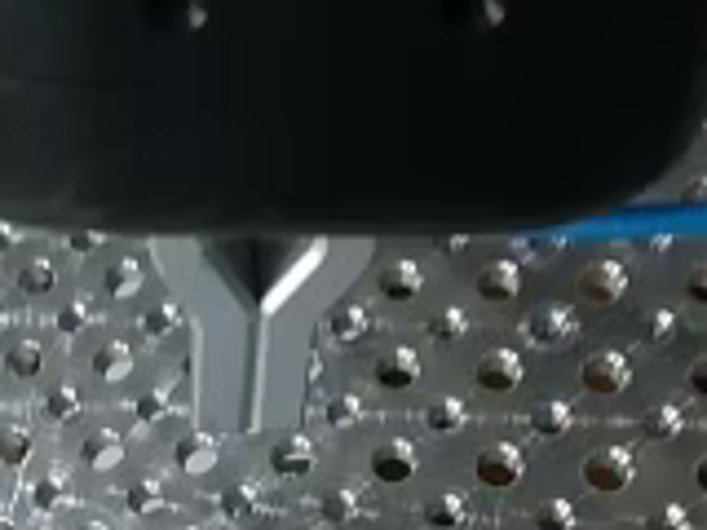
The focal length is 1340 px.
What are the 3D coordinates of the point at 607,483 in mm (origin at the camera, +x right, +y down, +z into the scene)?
(49, 43, 272)

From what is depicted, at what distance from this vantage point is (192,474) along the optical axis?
0.276 meters

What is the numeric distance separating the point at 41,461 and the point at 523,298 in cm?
10.7

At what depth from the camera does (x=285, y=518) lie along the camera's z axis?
271mm

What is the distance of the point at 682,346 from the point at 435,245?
0.175ft

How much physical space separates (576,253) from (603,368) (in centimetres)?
2.5

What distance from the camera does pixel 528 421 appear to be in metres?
0.277

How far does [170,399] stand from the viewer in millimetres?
284

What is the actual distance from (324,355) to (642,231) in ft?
0.229

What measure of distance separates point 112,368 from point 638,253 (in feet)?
0.369

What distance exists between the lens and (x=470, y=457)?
0.274m

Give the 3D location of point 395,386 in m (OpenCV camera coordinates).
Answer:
(0.009, 0.026, 0.287)

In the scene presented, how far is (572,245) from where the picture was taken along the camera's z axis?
0.960 ft

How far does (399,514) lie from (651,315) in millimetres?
65

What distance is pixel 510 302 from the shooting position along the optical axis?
288 mm

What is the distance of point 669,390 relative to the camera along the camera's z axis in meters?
0.277

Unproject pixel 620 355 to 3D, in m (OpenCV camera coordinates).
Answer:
(0.053, 0.018, 0.281)

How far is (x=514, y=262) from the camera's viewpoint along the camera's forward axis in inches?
11.49
